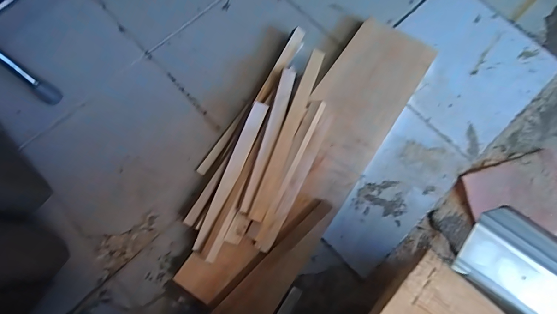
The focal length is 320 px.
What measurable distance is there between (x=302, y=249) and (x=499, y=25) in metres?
0.602

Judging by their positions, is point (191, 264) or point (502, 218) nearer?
point (502, 218)

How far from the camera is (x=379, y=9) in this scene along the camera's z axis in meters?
0.654

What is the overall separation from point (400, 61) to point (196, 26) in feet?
1.376

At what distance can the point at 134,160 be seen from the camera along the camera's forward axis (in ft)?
1.894

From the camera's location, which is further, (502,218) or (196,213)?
(196,213)

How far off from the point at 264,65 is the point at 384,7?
0.921ft

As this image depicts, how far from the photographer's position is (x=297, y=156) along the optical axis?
1.741 feet

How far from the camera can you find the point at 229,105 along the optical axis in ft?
1.994

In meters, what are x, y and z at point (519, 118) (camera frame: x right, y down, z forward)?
(0.466, -0.074, 0.609)

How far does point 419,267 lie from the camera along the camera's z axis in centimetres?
29.0

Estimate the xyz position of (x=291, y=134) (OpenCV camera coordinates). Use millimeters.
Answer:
(22, -38, 537)

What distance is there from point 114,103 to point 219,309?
0.442 metres

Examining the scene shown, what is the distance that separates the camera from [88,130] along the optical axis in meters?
0.613

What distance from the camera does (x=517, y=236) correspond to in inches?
12.00

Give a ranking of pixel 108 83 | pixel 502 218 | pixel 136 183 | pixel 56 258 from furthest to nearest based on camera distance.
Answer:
pixel 108 83 → pixel 136 183 → pixel 56 258 → pixel 502 218

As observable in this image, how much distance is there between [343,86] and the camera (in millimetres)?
584

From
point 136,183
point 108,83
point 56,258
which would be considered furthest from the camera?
point 108,83

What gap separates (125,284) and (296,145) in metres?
0.367

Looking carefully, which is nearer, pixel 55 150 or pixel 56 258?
pixel 56 258

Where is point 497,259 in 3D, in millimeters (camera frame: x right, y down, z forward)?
(214, 100, 309)

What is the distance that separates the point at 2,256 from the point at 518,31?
93.1cm

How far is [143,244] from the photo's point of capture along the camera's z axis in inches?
21.30
